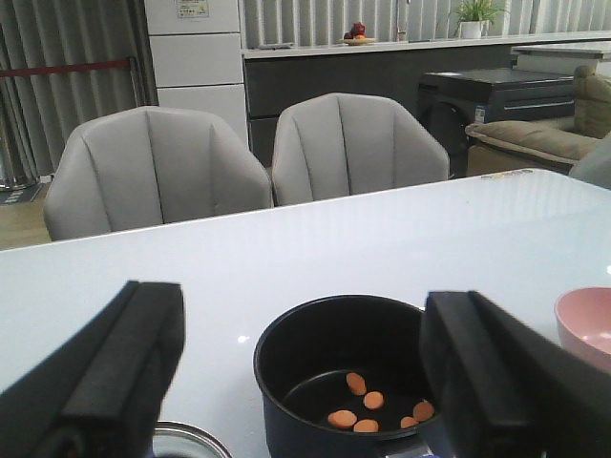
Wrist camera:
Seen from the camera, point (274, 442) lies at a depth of 14.1 inches.
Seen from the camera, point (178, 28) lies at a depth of 94.0 inches.
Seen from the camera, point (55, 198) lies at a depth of 34.9 inches.
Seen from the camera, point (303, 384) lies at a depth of 18.1 inches.
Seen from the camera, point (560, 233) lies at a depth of 30.2 inches.
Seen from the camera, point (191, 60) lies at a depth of 96.4 inches.
